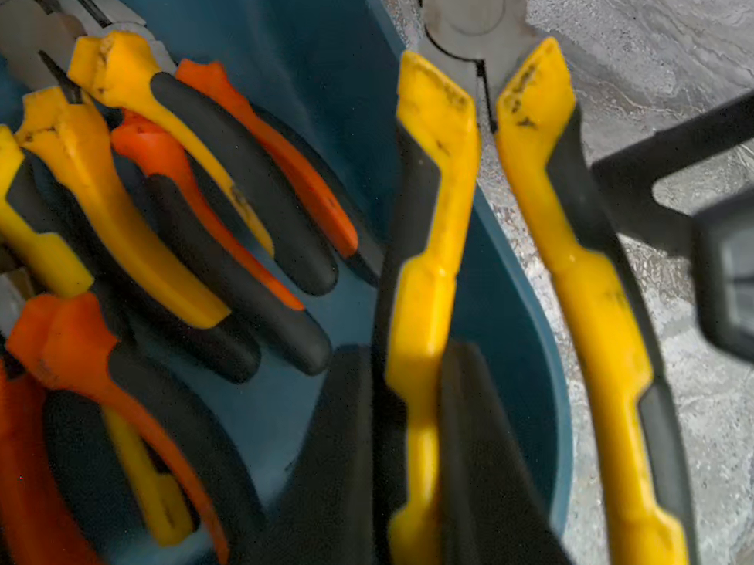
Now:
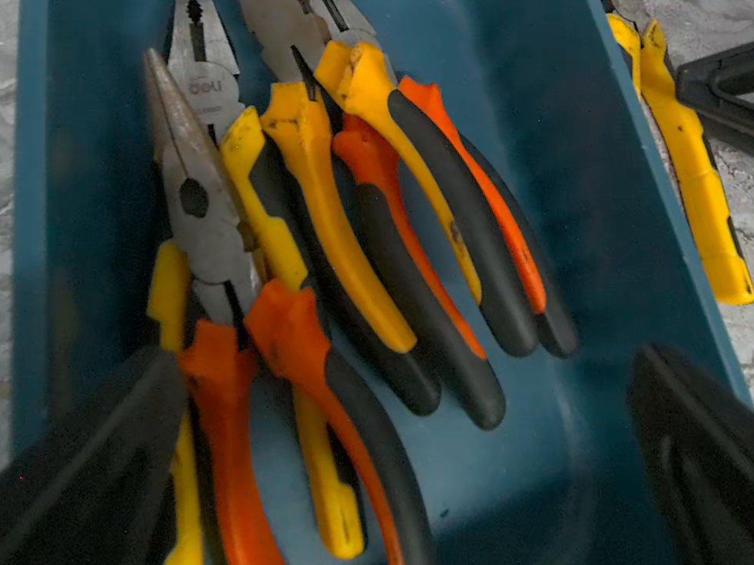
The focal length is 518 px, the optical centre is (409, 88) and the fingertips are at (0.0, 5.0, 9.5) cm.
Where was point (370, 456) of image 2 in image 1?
[174, 441]
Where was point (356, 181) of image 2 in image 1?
[145, 174]
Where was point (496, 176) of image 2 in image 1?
[294, 134]
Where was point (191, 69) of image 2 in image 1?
out of view
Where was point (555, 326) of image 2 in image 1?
[370, 259]
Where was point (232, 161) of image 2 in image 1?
out of view
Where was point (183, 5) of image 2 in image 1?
out of view
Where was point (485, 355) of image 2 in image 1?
[301, 305]
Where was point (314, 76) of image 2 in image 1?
[69, 77]
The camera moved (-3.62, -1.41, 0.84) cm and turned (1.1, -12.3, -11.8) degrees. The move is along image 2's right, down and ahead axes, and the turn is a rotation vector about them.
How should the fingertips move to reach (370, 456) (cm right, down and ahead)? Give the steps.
In image 1: (174, 441)
Lens distortion: small
Without the rotation = (174, 441) rotated by (-1.1, 12.3, 11.8) degrees = (234, 385)
Shift in x = 234 − 370 = -136 px
Pixels from centre = 234 − 409 = -175 px
Depth = (focal length × move right − pixels from centre × move ahead) ÷ shift = (518 × (-3.62) − (-175) × 0.84) ÷ (-136) = (-1875.16 − (-147)) ÷ (-136) = -1728.16 ÷ (-136) = 12.7 cm
Right of the camera ≈ -0.9 cm
Down from the camera ≈ 8.5 cm
From the fingertips = (right, down, depth) − fingertips = (-0.9, 8.5, 12.7) − (0.0, 5.0, 9.5) = (-0.9, 3.5, 3.2) cm
Between the fingers? no
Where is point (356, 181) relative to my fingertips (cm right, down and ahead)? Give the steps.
In image 1: (145, 174)
Lens distortion: small
Without the rotation = (145, 174) rotated by (-1.1, 12.3, 11.8) degrees = (260, 136)
Shift in x = 260 − 356 = -96 px
Pixels from centre = 260 − 409 = -149 px
Depth = (focal length × move right − pixels from centre × move ahead) ÷ shift = (518 × (-3.62) − (-149) × 0.84) ÷ (-96) = (-1875.16 − (-125.16)) ÷ (-96) = -1750 ÷ (-96) = 18.2 cm
Right of the camera ≈ -1.9 cm
Down from the camera ≈ 3.1 cm
From the fingertips = (right, down, depth) − fingertips = (-1.9, 3.1, 18.2) − (0.0, 5.0, 9.5) = (-1.9, -1.9, 8.7) cm
Between the fingers? no
